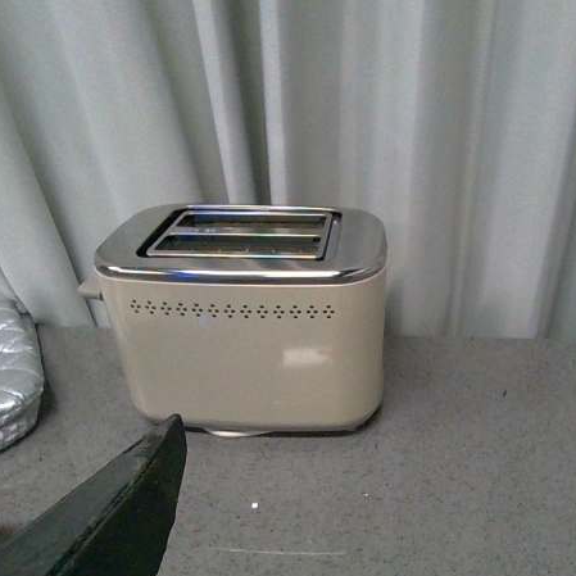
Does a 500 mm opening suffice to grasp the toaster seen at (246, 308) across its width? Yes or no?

Yes

